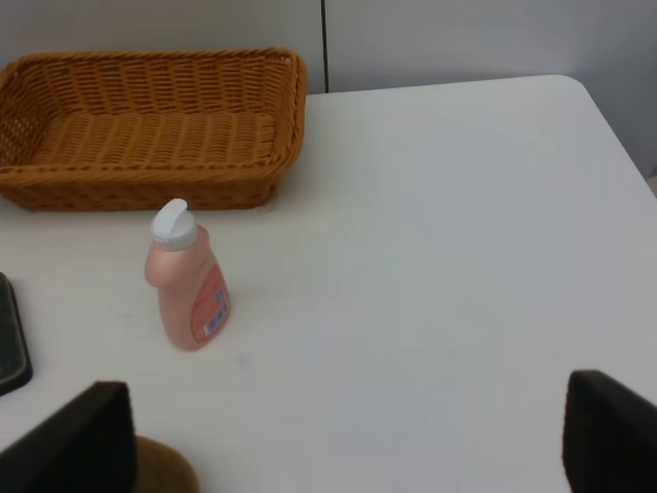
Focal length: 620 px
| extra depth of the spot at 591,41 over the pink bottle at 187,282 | 0.252 m |
